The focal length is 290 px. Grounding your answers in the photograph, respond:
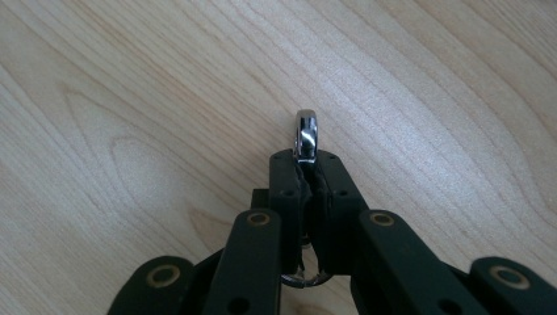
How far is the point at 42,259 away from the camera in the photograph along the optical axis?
11.6 cm

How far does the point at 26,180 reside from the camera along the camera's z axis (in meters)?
0.116

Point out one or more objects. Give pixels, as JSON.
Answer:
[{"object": "metal ring", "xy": [305, 135]}]

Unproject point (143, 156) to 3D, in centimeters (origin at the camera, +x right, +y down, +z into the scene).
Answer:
(-5.3, -0.1, 11.4)

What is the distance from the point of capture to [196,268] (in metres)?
0.061

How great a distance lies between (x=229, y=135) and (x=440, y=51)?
8.8 cm

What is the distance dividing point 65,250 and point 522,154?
185 millimetres

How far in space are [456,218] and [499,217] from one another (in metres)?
0.017

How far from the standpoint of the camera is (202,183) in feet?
0.371

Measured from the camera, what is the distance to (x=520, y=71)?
10.9cm

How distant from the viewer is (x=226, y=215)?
0.113m

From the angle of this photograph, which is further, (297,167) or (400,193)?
(400,193)

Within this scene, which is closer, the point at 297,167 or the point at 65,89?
the point at 297,167

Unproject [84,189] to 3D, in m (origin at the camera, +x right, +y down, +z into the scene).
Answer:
(-0.078, 0.013, 0.115)

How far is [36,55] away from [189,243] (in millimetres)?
98

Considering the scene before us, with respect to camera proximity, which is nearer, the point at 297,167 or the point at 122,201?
the point at 297,167

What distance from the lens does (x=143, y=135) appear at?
0.373 ft

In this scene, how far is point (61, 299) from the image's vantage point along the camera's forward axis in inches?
4.56
